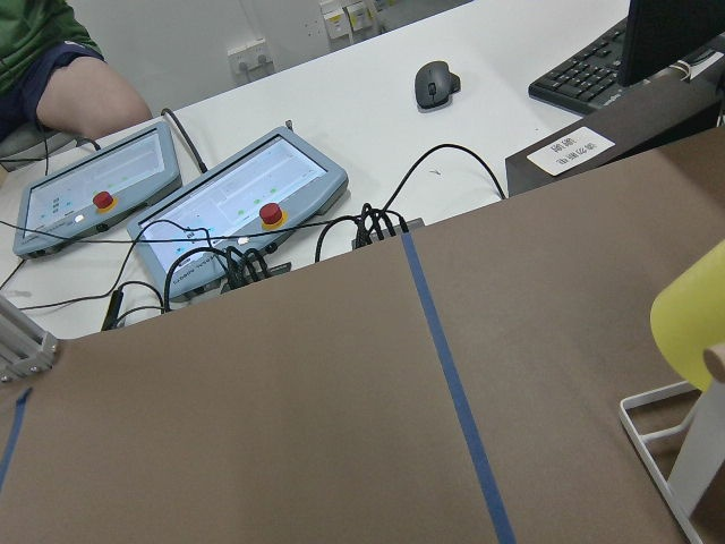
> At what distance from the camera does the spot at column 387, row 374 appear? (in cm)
around 41.5 cm
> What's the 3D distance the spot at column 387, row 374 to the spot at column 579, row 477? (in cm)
around 15.2 cm
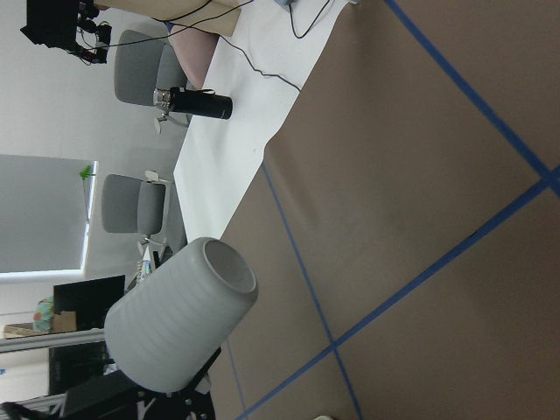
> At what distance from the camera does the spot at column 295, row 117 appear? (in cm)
around 74.0 cm
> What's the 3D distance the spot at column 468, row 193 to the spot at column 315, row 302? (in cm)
around 33.2 cm
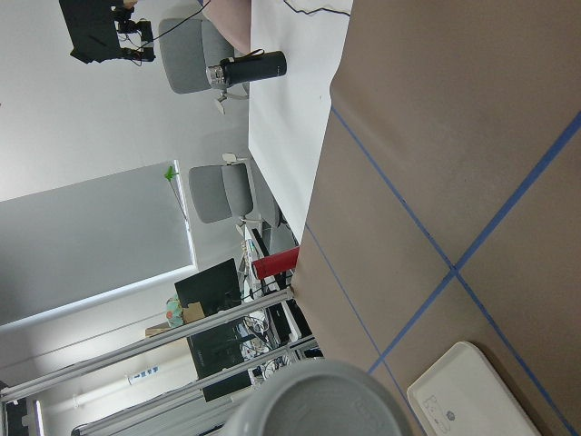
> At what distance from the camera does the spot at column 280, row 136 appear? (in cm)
around 144.1 cm
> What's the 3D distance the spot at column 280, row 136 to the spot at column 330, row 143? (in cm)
around 58.2 cm
